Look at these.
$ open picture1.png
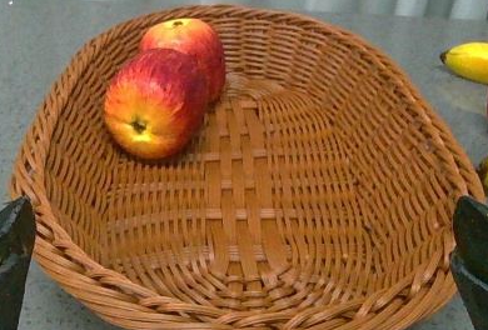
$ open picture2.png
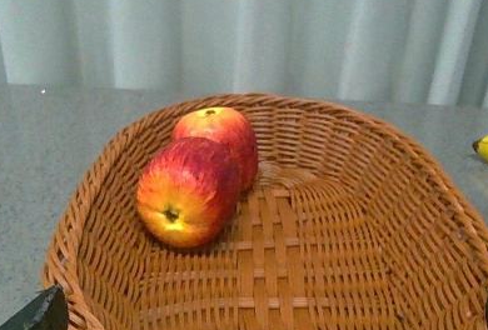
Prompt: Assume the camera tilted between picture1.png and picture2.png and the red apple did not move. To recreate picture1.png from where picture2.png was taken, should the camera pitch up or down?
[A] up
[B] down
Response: B

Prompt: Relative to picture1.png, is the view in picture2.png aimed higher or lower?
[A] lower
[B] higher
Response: B

